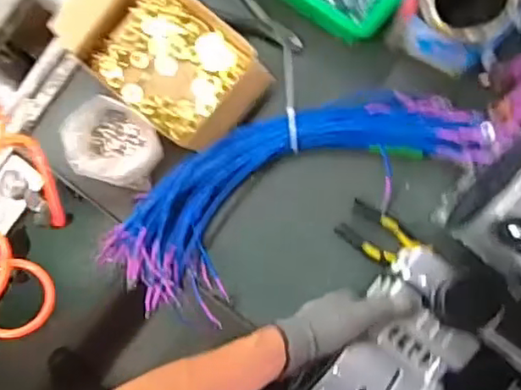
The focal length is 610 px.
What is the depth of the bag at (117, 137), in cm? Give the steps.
Opposite edges: (63, 121), (157, 164)
Real size ≈ 12.4 cm
Size in the image = √((157 - 63)² + (164 - 121)²) = 103 px
Depth = focal length · real size / size in the image = 610 · 12.4 / 103 = 73.4 cm
